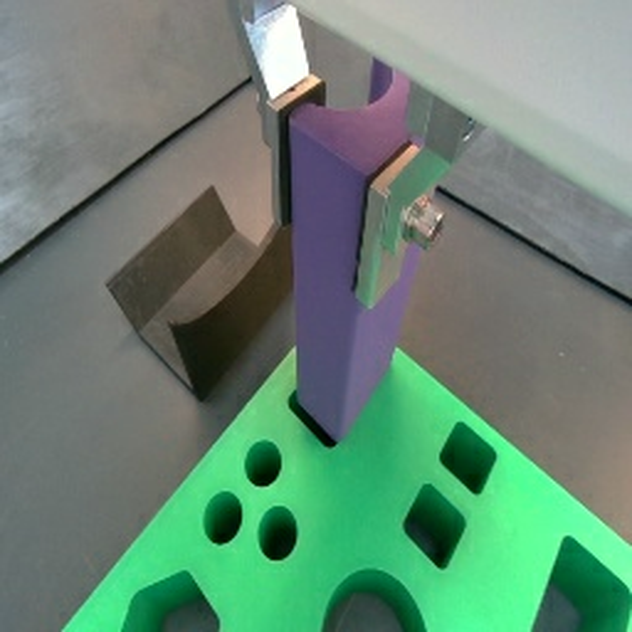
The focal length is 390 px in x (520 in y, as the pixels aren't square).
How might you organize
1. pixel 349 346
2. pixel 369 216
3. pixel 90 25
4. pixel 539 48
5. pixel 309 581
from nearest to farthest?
1. pixel 539 48
2. pixel 369 216
3. pixel 349 346
4. pixel 309 581
5. pixel 90 25

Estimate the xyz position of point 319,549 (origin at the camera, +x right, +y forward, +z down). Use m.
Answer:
(0.006, 0.207, 0.093)

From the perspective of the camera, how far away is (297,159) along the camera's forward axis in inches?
5.20

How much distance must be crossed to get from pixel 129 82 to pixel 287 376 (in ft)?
1.148

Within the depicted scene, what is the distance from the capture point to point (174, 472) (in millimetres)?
278

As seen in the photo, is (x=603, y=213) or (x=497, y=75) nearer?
(x=497, y=75)

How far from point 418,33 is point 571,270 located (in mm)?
367

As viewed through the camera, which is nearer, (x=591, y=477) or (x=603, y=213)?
(x=591, y=477)

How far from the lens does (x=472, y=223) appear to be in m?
0.393

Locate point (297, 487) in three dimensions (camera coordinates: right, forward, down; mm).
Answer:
(-6, 222, 73)

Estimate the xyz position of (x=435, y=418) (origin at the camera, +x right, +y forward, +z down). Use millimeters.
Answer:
(80, 241, 47)

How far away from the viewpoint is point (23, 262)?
377 millimetres

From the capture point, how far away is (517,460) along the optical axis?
0.228 meters

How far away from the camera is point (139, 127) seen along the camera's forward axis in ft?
1.481

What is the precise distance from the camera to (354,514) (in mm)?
215

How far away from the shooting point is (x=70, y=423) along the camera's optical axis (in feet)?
0.971

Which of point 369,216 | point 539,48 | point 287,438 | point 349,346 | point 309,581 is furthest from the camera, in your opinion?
point 287,438

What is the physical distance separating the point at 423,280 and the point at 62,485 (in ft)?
1.039

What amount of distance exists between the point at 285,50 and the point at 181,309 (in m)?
0.246

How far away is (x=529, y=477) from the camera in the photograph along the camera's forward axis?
22.3 cm

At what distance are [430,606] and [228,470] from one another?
0.121 meters

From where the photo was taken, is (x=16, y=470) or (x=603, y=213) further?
(x=603, y=213)

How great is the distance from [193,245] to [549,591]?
33.1 cm
